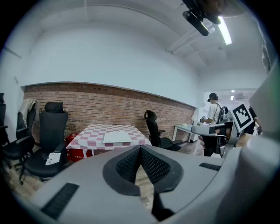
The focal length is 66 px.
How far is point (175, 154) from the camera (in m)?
0.069
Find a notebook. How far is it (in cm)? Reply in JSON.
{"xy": [115, 137], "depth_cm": 64.7}
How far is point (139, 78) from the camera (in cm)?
113.7
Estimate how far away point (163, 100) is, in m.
1.533
